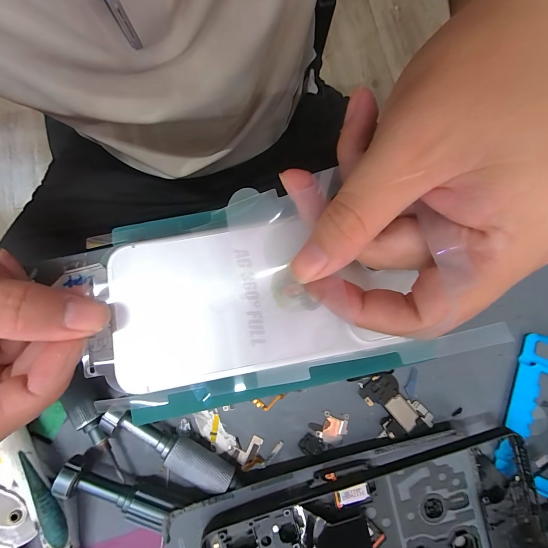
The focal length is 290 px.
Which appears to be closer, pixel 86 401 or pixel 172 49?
pixel 86 401

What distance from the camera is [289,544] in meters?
0.136

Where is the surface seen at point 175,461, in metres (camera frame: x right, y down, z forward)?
(-0.050, 0.095, 0.144)

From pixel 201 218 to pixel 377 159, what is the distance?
0.303 ft

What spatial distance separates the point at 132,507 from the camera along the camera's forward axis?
0.138 meters

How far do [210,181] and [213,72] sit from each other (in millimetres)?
231

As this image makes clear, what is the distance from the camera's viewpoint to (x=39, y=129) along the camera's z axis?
0.977 metres

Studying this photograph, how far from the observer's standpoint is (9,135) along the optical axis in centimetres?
96.6

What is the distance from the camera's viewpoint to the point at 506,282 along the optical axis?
96 millimetres

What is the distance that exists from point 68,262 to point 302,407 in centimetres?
16.6

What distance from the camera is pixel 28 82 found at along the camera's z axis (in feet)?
0.762

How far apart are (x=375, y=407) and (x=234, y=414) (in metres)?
0.080

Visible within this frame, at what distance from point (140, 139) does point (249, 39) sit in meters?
0.173

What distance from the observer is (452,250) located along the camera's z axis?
103 millimetres

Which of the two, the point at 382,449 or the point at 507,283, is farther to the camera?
the point at 382,449

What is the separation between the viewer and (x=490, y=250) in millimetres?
94

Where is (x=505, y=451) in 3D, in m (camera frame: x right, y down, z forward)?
(0.129, 0.099, 0.159)

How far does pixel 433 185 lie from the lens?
0.101 meters

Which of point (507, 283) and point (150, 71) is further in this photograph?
point (150, 71)

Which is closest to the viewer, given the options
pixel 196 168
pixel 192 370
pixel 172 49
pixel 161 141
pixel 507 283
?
pixel 507 283

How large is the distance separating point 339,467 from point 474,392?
92 mm

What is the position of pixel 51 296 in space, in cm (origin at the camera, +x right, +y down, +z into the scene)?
(-9.5, 1.0, 12.1)

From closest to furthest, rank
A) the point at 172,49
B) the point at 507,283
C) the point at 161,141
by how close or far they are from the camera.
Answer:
the point at 507,283 → the point at 172,49 → the point at 161,141
